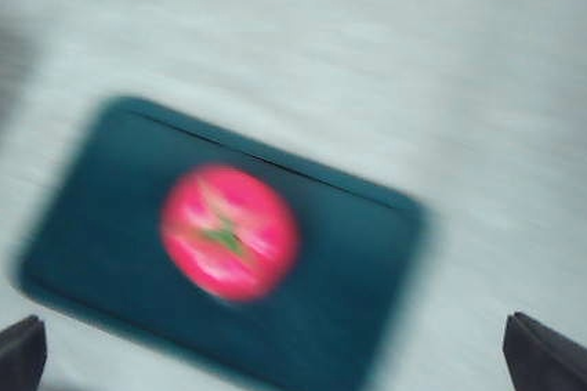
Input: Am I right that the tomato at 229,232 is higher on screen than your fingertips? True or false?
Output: true
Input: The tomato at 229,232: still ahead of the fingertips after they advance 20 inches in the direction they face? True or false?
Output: false
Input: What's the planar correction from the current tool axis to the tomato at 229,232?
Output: left by 1.1 inches, down by 3.5 inches
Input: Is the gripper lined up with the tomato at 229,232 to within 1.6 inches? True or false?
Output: false
